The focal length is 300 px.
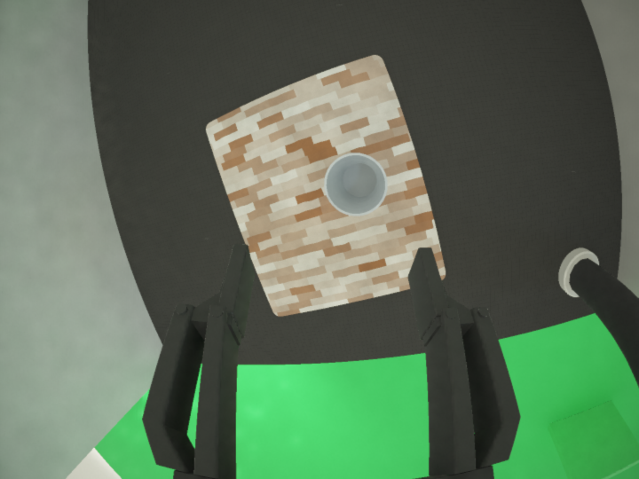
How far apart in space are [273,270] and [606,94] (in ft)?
2.328

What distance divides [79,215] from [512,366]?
1766mm

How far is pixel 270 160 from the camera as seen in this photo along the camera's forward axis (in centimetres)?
48.2

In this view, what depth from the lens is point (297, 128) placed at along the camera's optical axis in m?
0.458

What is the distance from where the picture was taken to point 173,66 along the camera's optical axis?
1.540 ft

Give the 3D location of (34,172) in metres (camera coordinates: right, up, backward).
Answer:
(-0.551, 0.129, -0.387)

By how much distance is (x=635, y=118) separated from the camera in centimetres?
27.4

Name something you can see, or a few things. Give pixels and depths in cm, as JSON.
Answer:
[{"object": "cup", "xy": [355, 184], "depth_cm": 46.1}]

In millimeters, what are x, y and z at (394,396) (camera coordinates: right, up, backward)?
(385, -809, -1372)

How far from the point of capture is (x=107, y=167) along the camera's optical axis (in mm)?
563

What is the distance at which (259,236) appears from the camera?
0.524m

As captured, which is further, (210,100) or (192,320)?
(210,100)

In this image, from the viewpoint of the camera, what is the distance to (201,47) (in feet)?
1.474

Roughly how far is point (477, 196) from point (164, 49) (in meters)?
0.640

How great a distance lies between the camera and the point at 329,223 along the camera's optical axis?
1.612 feet

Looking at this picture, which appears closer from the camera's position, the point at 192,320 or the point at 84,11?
the point at 192,320

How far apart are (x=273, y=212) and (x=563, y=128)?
523mm

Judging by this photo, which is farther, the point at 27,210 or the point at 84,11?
the point at 84,11
